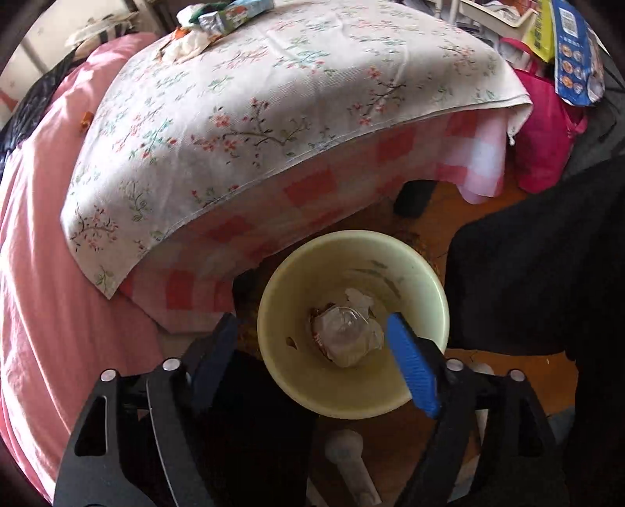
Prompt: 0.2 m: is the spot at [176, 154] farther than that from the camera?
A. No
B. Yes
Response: A.

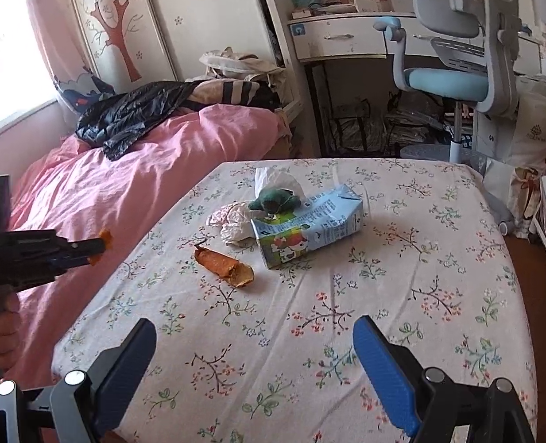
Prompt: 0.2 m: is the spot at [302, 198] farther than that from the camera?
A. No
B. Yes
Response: B.

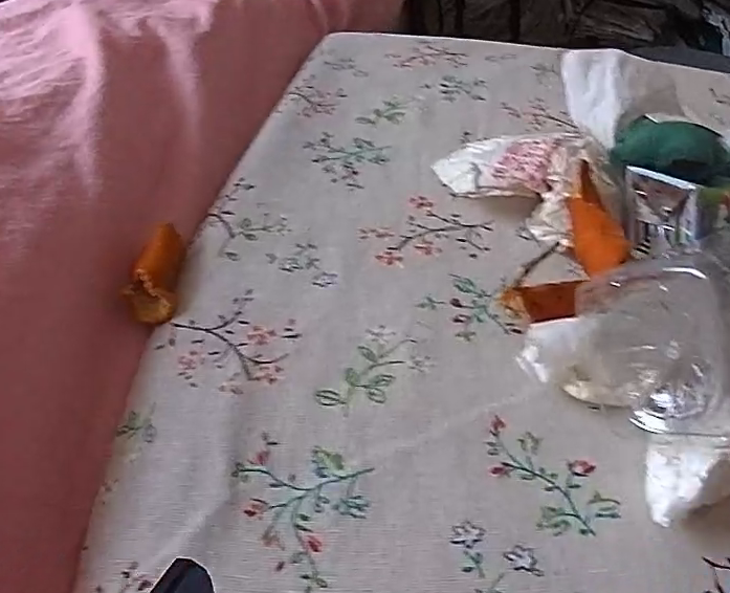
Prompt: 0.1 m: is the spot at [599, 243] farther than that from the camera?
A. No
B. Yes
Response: B.

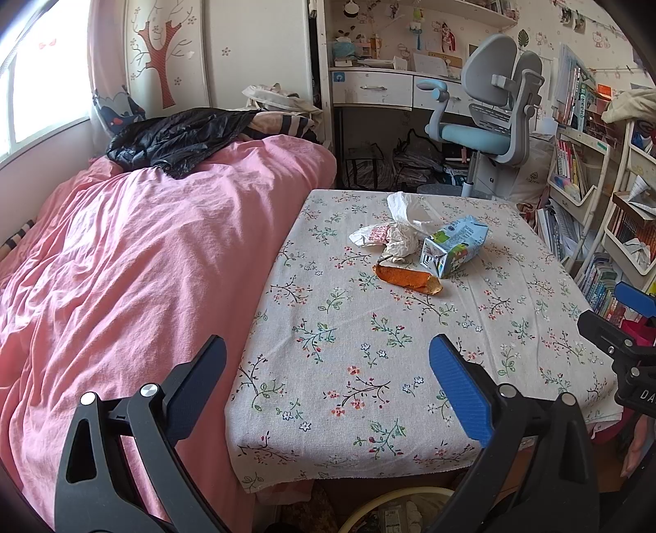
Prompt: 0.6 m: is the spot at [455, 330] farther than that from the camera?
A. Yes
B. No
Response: B.

